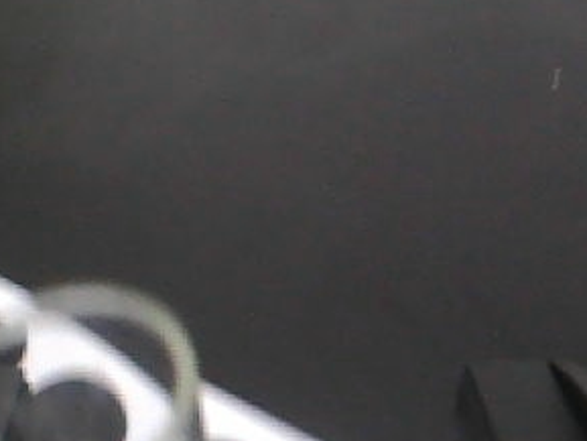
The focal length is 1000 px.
Depth to point (476,283), please. In millimeters, please. Roughly is fine.
Answer:
339 mm
What is the distance between the camera and point (206,242)? In millimeters, please. Roughly is fine.
Answer:
357 mm
Which of point (232,360) or point (187,39) is the shorter distance from the camera?
Answer:
point (232,360)
From the camera, how far is point (346,389)? In millimeters, please. Roughly is fine.
Answer:
304 mm
distance camera point (496,120)
In millimeters, please. Roughly is fine.
Answer:
411 mm
